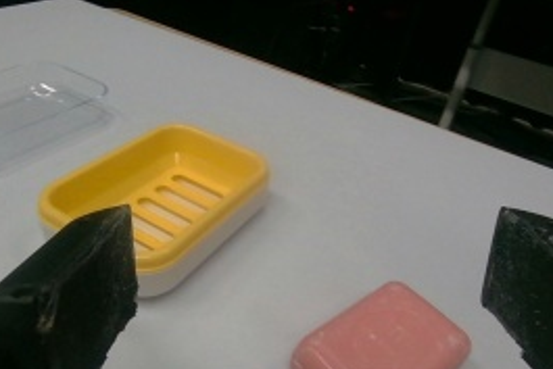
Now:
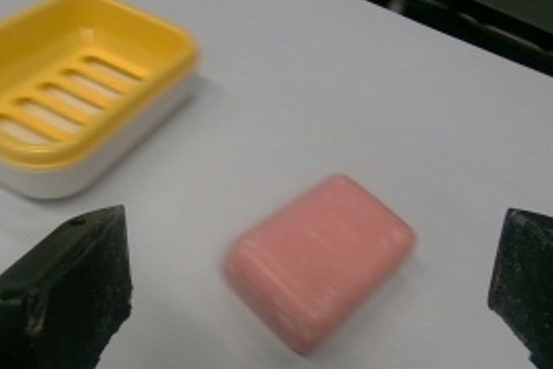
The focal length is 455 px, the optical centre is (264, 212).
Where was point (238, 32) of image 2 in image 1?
[302, 151]
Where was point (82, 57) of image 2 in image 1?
[172, 176]
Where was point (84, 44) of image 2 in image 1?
[173, 165]
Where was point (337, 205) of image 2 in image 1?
[394, 309]
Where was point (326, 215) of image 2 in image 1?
[384, 319]
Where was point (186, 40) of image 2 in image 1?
[260, 163]
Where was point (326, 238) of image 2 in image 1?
[385, 340]
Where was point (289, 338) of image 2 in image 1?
out of view
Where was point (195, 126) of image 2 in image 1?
[264, 234]
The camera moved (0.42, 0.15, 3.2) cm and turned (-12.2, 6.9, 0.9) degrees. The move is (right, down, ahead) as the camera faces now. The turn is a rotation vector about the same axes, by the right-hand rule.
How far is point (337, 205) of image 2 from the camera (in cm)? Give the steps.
Match in image 1: (394, 309)
Lens distortion: small
With the camera's turn undone = (394, 309) rotated by (12.2, -6.9, -0.9) degrees = (335, 208)
Shift in y = 208 - 205 = 3 px, too small to triangulate
Depth ≈ 20.7 cm
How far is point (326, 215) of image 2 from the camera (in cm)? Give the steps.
Match in image 1: (384, 319)
Lens distortion: small
With the camera's turn undone = (384, 319) rotated by (12.2, -6.9, -0.9) degrees = (325, 217)
Shift in y = 217 - 215 = 2 px, too small to triangulate
Depth ≈ 20.2 cm
